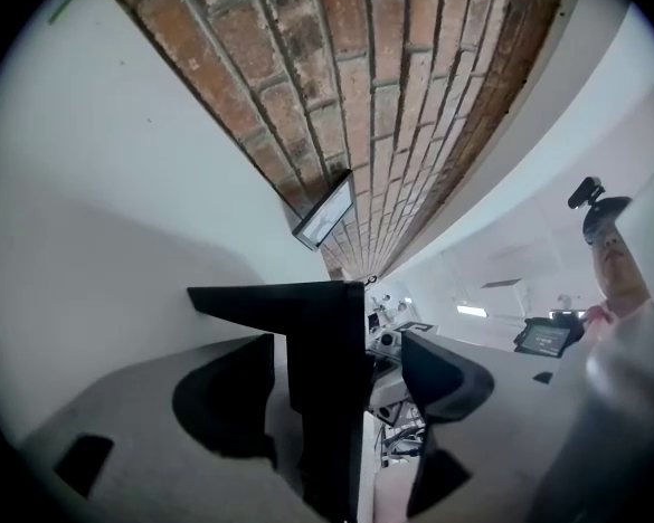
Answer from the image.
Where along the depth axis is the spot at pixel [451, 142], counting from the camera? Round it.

It's roughly 0.35m from the lens.

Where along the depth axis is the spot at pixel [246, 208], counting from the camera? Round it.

It's roughly 0.23m from the lens.

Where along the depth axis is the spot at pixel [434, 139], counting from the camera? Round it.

It's roughly 0.33m from the lens.

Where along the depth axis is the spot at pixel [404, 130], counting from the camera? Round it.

It's roughly 0.29m from the lens.

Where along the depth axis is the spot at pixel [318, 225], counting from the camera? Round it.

It's roughly 0.41m from the lens.

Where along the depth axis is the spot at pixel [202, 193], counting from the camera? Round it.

It's roughly 0.15m from the lens.

